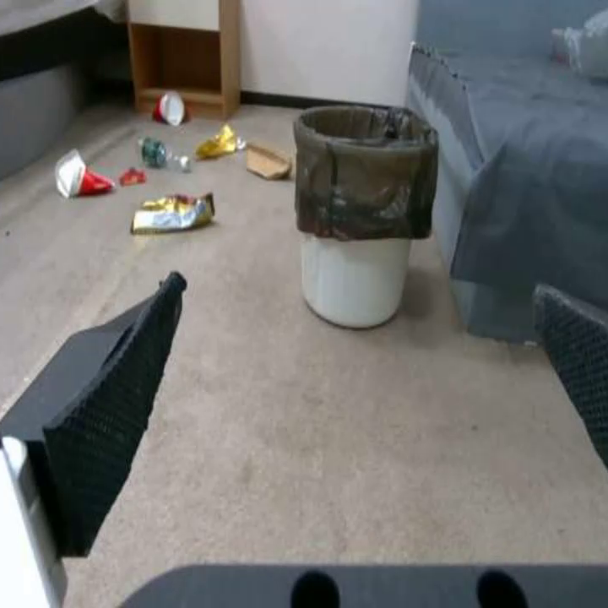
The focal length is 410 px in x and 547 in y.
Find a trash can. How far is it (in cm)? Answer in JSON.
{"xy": [366, 159], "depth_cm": 61.3}
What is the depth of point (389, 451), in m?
0.554
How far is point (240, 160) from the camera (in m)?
1.377
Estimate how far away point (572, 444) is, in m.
0.578
